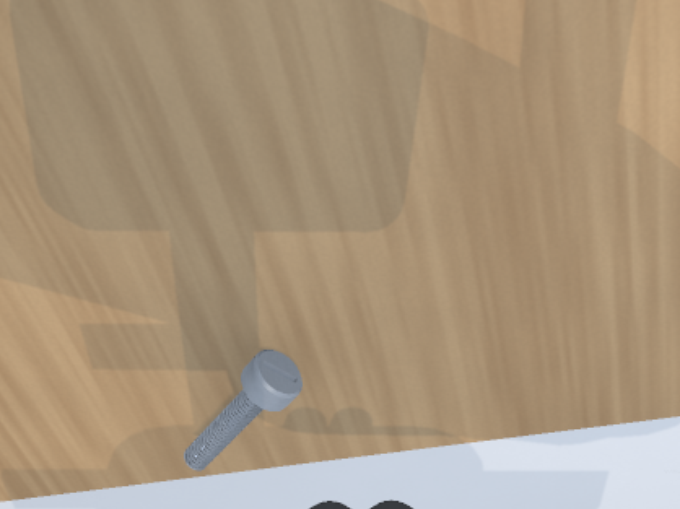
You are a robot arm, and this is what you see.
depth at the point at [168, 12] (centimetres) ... 11.5
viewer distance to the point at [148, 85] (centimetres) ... 12.3
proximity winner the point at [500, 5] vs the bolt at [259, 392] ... point at [500, 5]
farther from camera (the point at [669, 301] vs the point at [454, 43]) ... point at [669, 301]
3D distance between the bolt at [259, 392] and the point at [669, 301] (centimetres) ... 8.0
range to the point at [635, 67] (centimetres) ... 11.7
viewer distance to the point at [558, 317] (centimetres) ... 14.8
